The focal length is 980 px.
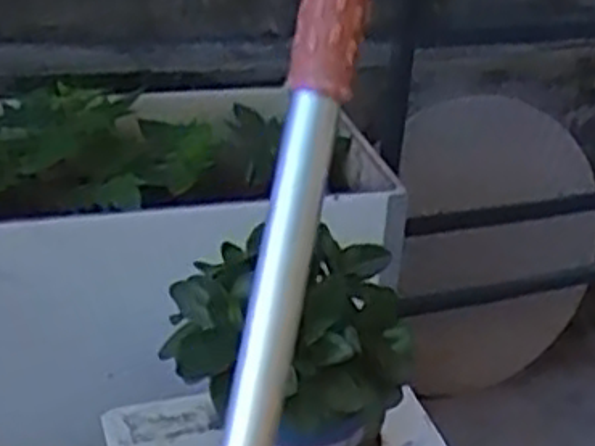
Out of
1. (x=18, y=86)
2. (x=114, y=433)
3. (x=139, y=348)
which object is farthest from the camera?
(x=18, y=86)

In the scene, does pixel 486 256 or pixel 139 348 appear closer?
pixel 139 348

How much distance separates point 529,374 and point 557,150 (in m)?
0.501

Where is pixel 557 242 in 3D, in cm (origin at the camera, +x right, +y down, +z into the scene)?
(51.4, 3.7, 190.5)

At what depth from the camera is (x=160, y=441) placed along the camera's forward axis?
1230 millimetres

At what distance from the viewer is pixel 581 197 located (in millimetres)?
1921

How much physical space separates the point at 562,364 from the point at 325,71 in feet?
6.138

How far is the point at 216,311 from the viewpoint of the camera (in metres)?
0.997

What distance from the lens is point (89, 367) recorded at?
1415 millimetres

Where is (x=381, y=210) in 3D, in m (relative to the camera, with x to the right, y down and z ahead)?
(0.119, -0.018, 1.376)

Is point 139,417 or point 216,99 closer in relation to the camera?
point 139,417

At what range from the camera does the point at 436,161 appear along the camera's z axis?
1.727 m

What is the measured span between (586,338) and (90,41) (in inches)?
49.56

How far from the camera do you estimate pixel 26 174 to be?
1.498 metres

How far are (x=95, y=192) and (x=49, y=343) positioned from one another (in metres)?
0.233

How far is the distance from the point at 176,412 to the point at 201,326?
0.909ft

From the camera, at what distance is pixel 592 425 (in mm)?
1950

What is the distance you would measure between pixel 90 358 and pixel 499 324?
85.0cm

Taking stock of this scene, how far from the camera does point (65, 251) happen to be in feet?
4.218

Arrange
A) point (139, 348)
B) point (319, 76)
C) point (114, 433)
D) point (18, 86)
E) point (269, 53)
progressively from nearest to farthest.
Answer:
point (319, 76) < point (114, 433) < point (139, 348) < point (18, 86) < point (269, 53)

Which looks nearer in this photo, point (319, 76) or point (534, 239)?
point (319, 76)

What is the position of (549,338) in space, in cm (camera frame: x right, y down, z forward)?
(53.6, 24.6, 204.2)

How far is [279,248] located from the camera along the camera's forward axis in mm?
410
